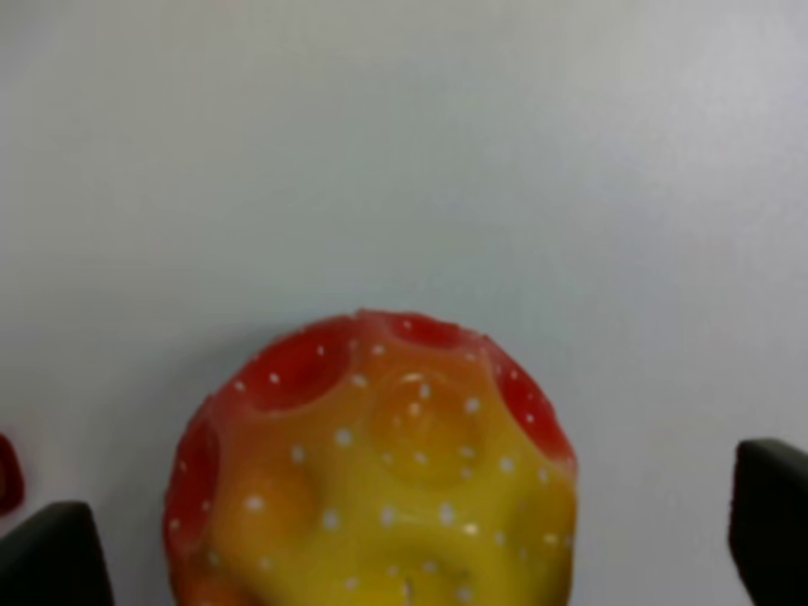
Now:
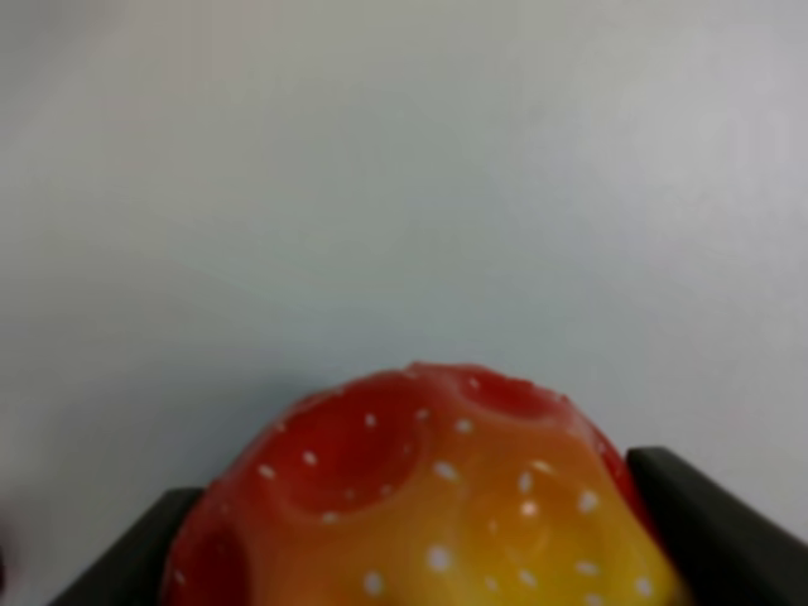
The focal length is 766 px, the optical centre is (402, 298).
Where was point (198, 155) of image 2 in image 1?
[184, 92]
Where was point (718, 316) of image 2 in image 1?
[684, 217]
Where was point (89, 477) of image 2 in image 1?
[106, 396]
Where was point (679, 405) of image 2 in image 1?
[650, 304]
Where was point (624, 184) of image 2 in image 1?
[587, 96]
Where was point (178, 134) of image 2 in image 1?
[164, 72]
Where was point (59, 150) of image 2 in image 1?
[56, 94]
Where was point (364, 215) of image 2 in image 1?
[342, 139]
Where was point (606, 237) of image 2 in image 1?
[573, 148]
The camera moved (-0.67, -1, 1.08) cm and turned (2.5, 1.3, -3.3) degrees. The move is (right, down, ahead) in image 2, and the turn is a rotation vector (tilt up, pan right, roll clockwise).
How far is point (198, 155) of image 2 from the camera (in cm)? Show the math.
Same point in image 1: (184, 92)
Lens distortion: small
Corrected for the turn = (184, 92) rotated by (-2.5, -1.3, 3.3) degrees = (179, 114)
Shift in y = 114 − 155 = -41 px
Pixels from centre = 114 − 298 = -184 px
Depth = (focal length × move down − pixels from centre × move ahead) ÷ shift = (766 × (-1) − (-184) × 1.08) ÷ (-41) = (-766 − (-198.72)) ÷ (-41) = -567.28 ÷ (-41) = 13.8 cm
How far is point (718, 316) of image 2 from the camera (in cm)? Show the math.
Same point in image 1: (684, 217)
Lens distortion: small
Corrected for the turn = (684, 217) rotated by (-2.5, -1.3, 3.3) degrees = (667, 267)
Shift in x = 667 − 718 = -51 px
Pixels from centre = 667 − 402 = 265 px
Depth = (focal length × move right − pixels from centre × move ahead) ÷ shift = (766 × (-0.67) − 265 × 1.08) ÷ (-51) = (-513.22 − 286.2) ÷ (-51) = -799.42 ÷ (-51) = 15.7 cm
